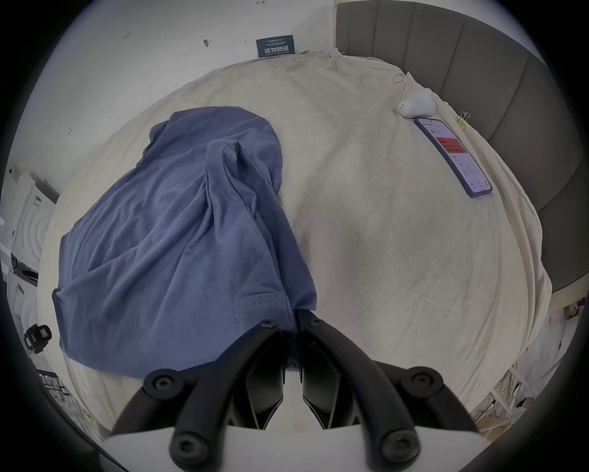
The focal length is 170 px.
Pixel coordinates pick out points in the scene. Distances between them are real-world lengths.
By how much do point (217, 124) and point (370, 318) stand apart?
0.978 ft

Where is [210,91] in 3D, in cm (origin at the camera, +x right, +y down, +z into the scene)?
(-22.5, -38.6, 32.4)

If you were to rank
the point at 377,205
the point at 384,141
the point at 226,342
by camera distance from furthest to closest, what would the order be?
1. the point at 384,141
2. the point at 377,205
3. the point at 226,342

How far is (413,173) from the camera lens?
16.5 cm

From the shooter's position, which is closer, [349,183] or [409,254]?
[409,254]

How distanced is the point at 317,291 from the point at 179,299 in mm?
120

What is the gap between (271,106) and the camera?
0.779 feet

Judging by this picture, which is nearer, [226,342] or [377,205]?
[226,342]

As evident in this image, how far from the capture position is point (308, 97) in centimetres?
24.2

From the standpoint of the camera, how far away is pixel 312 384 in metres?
0.071

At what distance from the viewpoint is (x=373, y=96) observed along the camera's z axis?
0.236 m

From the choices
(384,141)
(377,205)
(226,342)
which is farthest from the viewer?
(384,141)

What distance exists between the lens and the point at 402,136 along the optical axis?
0.189 meters

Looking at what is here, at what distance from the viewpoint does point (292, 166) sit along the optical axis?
0.578 feet

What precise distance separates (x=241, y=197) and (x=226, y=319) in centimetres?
10.1

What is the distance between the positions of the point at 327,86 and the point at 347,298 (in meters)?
0.371

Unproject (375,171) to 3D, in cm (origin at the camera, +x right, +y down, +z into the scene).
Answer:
(8.7, -6.9, 16.7)

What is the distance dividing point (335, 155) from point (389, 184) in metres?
0.067

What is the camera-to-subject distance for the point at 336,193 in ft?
0.522

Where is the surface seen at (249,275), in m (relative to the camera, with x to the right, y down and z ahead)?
(-0.030, 0.026, 0.114)

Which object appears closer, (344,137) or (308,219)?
(308,219)

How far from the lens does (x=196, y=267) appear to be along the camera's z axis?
0.449ft

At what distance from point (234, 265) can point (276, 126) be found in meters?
0.196
